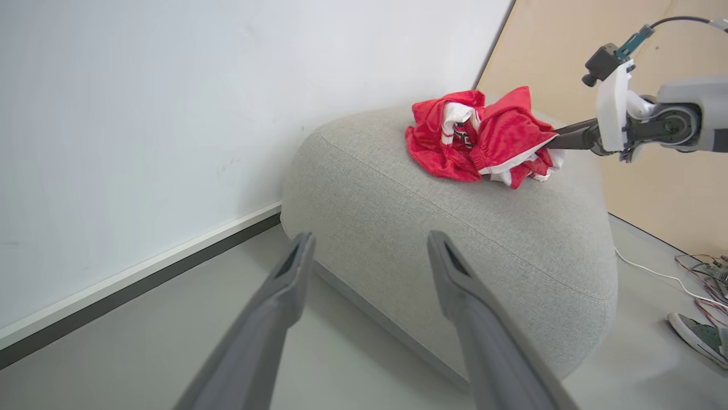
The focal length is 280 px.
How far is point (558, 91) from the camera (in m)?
1.28
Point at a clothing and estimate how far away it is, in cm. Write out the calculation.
Position in the image: (474, 140)
Edge pixels: (407, 145), (556, 135)
Span in pixels = √((556 - 407)² + (145 - 135)²) = 149 px
Real span ≈ 20.9 cm
Distance = focal length × real span / span in pixels = 280 × 20.9 / 149 = 39.3 cm
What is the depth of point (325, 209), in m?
0.48
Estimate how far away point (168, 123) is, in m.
0.40
